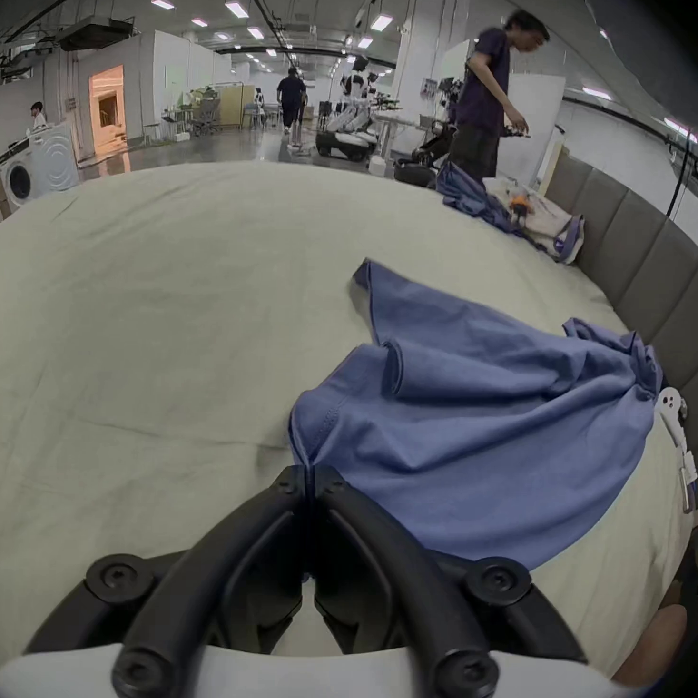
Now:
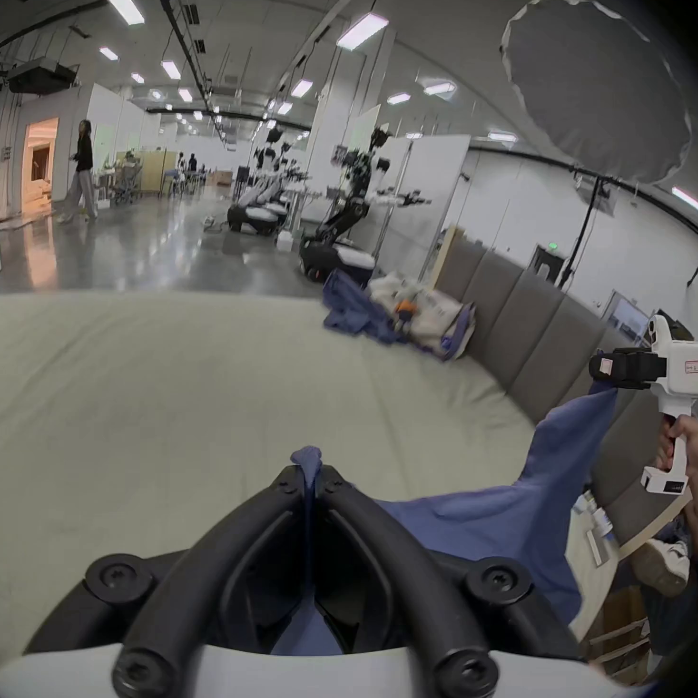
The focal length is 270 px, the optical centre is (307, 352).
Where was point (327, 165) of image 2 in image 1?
[417, 98]
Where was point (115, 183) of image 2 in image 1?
[193, 117]
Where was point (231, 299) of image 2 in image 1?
[345, 173]
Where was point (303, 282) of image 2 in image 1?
hidden
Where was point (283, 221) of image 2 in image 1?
[374, 148]
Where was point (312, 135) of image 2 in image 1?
[398, 69]
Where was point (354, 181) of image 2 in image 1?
[450, 108]
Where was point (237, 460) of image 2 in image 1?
[381, 263]
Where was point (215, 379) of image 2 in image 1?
[345, 211]
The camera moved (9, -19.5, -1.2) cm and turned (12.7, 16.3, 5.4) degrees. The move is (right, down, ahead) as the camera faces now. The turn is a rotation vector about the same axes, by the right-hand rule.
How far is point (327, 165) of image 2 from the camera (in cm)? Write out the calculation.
Match in image 1: (417, 98)
Lens distortion: too large to triangulate
Depth ≈ 463.0 cm
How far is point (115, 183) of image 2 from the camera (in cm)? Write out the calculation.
Match in image 1: (193, 117)
Lens distortion: too large to triangulate
Depth ≈ 412.3 cm
